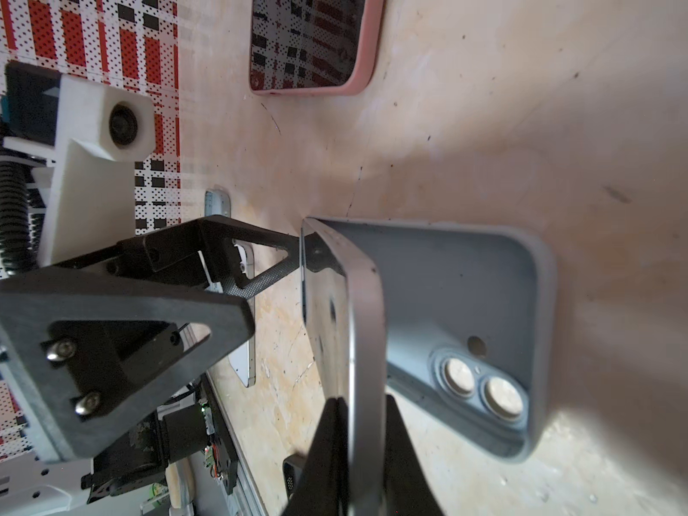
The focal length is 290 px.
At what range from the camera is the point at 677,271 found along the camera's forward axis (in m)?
0.068

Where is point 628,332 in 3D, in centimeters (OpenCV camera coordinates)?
(7.8, 1.9, 7.6)

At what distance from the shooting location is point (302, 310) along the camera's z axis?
21.8cm

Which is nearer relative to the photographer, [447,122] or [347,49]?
[447,122]

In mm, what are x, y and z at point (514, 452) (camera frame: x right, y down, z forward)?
(62, 65, 103)

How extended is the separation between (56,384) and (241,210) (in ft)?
0.729

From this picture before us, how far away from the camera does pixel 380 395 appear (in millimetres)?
64

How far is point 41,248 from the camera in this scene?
0.142 metres

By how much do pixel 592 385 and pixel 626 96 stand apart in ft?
0.250

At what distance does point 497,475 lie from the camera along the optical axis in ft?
0.364

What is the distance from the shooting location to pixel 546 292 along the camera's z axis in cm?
9.0

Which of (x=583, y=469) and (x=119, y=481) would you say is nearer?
(x=583, y=469)

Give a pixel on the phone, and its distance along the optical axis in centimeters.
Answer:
(366, 313), 6.4 centimeters

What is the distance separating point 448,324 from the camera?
120 millimetres

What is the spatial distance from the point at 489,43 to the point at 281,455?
324mm

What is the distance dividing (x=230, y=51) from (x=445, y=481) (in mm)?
375

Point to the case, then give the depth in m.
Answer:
(464, 276), 0.113 m

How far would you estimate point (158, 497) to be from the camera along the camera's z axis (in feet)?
2.426

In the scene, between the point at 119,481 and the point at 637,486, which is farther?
the point at 119,481
